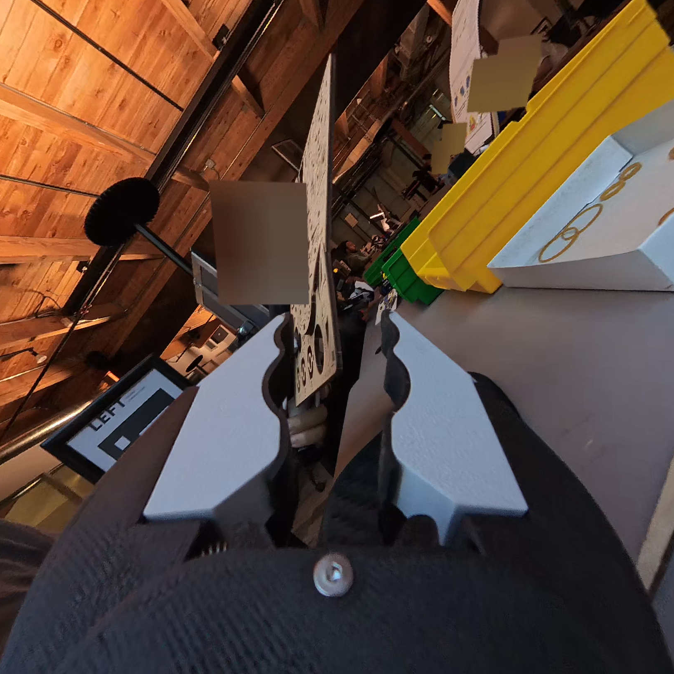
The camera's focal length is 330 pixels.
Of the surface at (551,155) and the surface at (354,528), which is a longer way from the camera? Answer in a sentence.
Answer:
The surface at (551,155), it's more distant.
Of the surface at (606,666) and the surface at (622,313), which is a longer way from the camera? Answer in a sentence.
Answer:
The surface at (622,313), it's more distant.
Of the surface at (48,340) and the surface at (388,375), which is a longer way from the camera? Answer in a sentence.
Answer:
The surface at (48,340), it's more distant.
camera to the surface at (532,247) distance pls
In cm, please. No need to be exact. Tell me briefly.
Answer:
Estimated at 34 cm.
